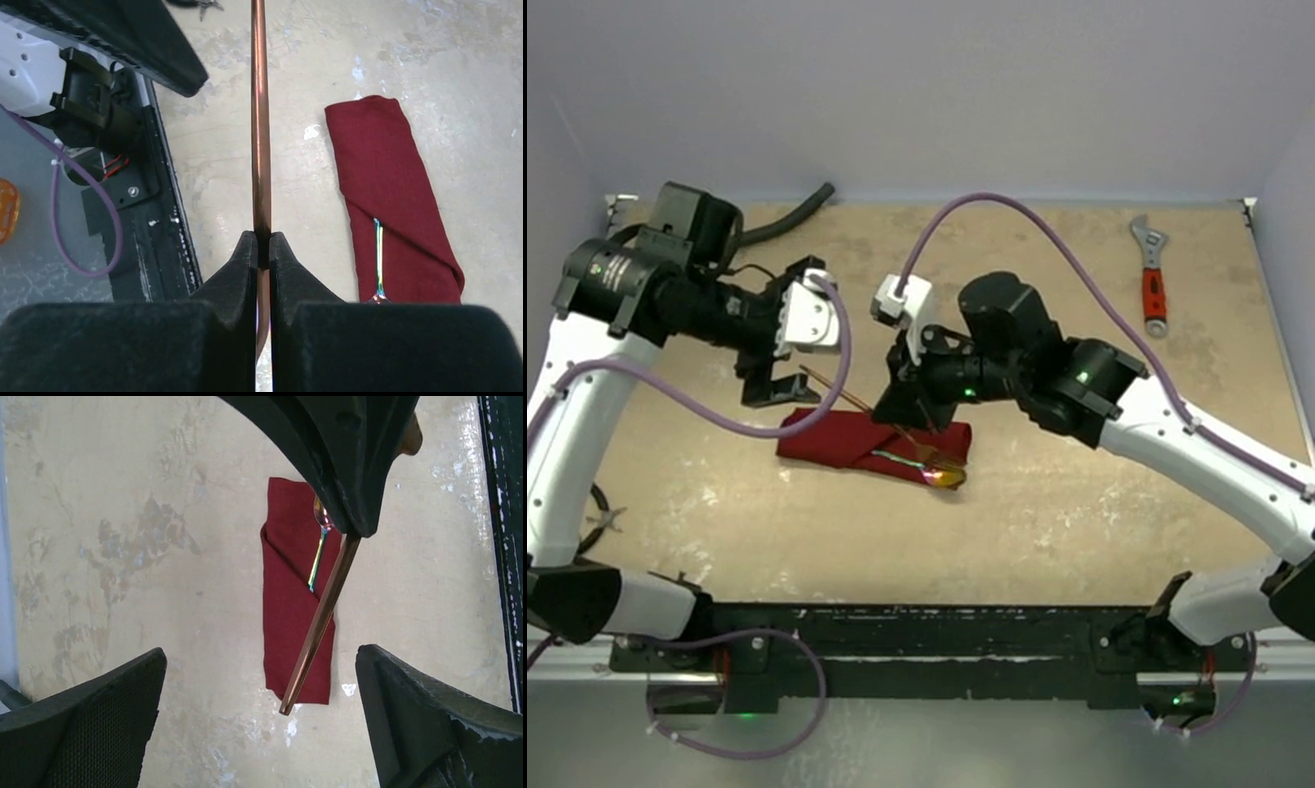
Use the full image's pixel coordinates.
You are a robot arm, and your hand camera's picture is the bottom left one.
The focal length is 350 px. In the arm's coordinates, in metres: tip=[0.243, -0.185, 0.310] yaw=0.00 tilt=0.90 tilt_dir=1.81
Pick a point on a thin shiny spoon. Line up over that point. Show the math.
Thin shiny spoon: at (318, 559)
Going straight down, the gripper lands at: (345, 624)
Gap right in the image: about -0.030 m
Gap up in the image: about 0.078 m
Image right, in the arm's axes = (cos(yaw), sin(yaw)) = (cos(0.00), sin(0.00)) = (1.000, 0.000)
Image up, in the arm's axes = (-sin(yaw), cos(yaw)) = (0.000, 1.000)
Move = gap right * image right + gap up * image up = -0.030 * (1.000, 0.000) + 0.078 * (0.000, 1.000) = (-0.030, 0.078) m
Goal = tip + move = (0.243, -0.185) + (-0.030, 0.078) = (0.213, -0.107) m
Length of the move = sqrt((-0.030)^2 + 0.078^2) = 0.084 m
Lined up before the move (within 0.02 m)? 0.084 >= 0.02, so no
